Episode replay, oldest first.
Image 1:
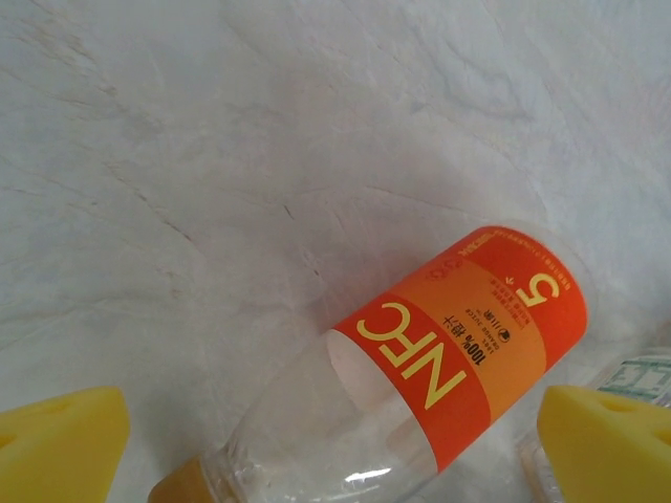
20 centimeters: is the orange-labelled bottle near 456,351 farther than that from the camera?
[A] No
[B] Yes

[A] No

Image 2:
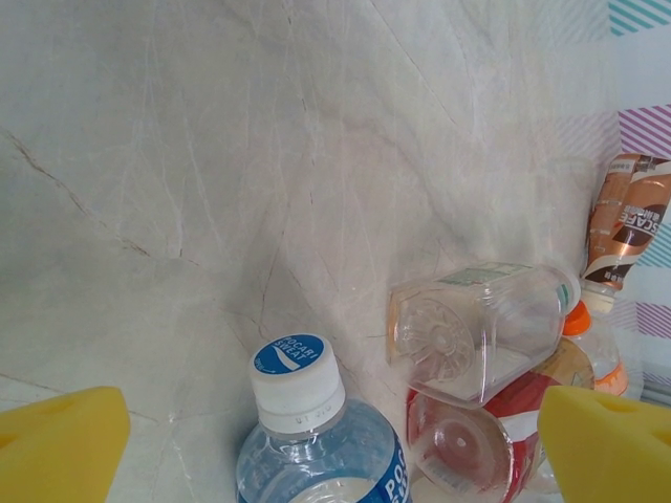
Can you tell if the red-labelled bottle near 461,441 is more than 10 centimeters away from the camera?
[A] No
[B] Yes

[B] Yes

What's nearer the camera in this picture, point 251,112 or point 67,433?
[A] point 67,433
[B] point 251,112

[A] point 67,433

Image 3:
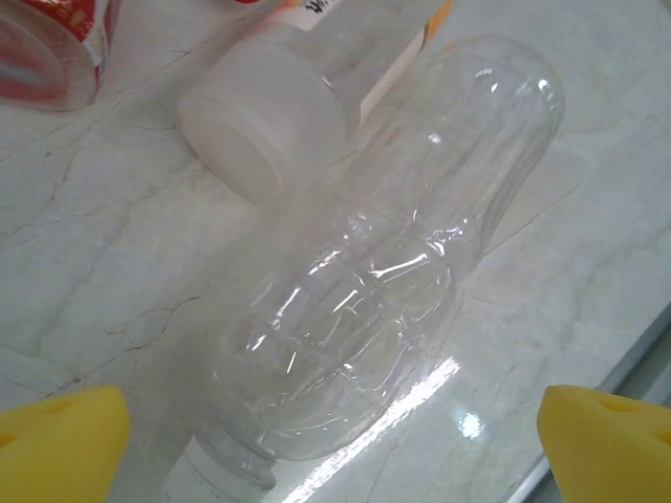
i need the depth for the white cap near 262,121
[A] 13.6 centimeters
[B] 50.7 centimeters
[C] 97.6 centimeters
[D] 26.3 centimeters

[A] 13.6 centimeters

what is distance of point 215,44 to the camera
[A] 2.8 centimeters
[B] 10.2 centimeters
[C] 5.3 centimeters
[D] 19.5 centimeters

[D] 19.5 centimeters

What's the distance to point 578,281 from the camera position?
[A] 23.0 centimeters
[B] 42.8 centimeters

[A] 23.0 centimeters

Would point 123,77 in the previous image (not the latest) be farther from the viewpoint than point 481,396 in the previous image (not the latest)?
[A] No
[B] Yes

[A] No

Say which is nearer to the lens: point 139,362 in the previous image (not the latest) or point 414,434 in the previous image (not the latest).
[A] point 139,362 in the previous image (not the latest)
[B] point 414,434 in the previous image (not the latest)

[A] point 139,362 in the previous image (not the latest)

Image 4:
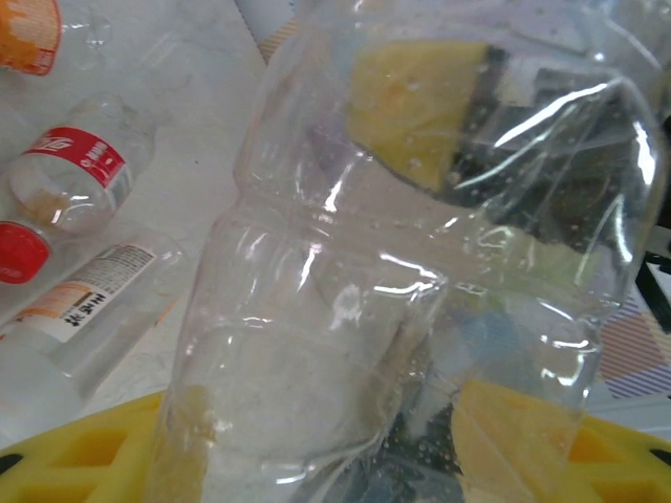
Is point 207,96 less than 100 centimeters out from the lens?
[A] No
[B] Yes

[B] Yes

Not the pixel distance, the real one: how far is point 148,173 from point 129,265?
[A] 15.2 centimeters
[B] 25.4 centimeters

[A] 15.2 centimeters

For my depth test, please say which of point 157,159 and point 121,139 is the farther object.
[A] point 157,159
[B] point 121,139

[A] point 157,159

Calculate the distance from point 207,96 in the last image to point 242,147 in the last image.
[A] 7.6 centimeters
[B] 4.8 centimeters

[A] 7.6 centimeters

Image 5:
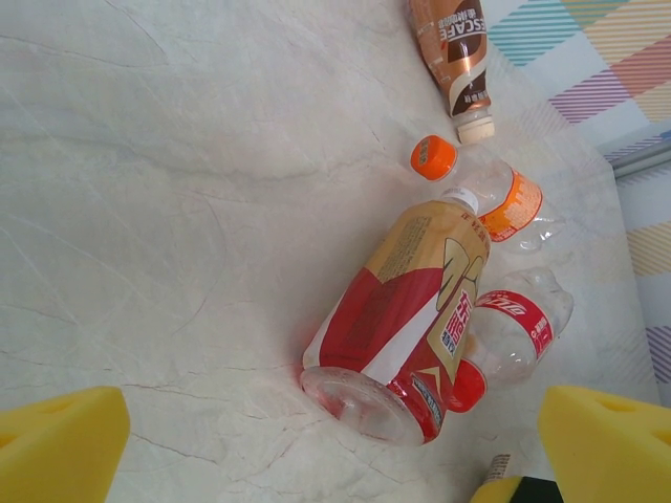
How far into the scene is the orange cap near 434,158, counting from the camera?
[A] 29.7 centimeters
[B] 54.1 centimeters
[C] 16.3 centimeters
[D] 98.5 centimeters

[A] 29.7 centimeters

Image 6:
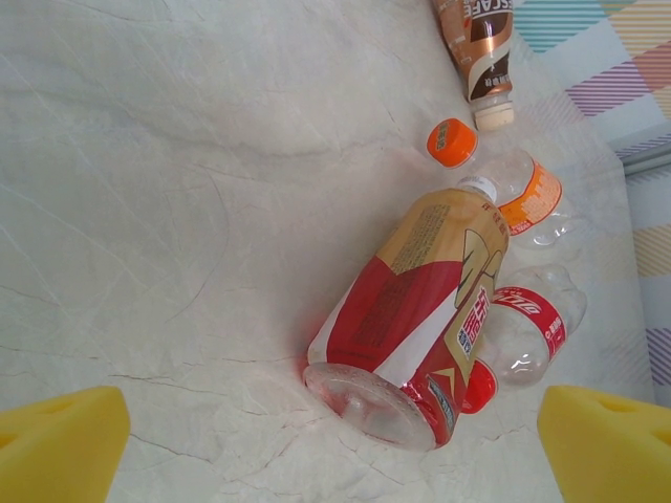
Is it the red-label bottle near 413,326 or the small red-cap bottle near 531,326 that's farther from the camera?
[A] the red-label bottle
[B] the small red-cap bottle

[B] the small red-cap bottle

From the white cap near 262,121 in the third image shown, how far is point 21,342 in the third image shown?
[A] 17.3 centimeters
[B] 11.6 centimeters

[B] 11.6 centimeters

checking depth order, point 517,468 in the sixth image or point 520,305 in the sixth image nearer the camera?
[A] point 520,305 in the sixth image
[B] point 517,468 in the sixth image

[A] point 520,305 in the sixth image

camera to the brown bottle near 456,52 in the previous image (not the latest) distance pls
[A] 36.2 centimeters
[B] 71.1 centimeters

[A] 36.2 centimeters

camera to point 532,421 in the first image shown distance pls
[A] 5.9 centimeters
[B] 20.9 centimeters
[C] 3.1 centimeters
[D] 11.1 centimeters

[B] 20.9 centimeters

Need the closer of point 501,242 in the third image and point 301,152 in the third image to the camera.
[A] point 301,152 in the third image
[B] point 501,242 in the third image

[A] point 301,152 in the third image

